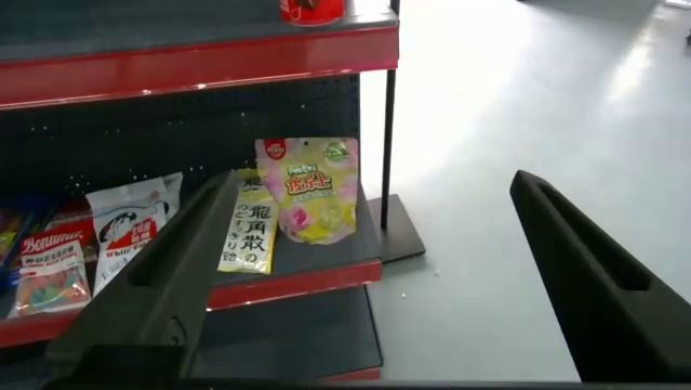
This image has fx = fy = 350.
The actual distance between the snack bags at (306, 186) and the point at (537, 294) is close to 0.955 metres.
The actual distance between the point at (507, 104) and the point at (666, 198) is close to 0.784 metres.
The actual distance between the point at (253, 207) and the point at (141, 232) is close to 0.207 metres.
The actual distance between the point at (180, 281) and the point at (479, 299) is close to 1.207 metres.
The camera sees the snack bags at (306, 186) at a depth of 0.611 metres.
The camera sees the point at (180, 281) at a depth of 0.085 metres.
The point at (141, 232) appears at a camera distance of 0.659 metres.
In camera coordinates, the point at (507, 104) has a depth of 1.853 metres.
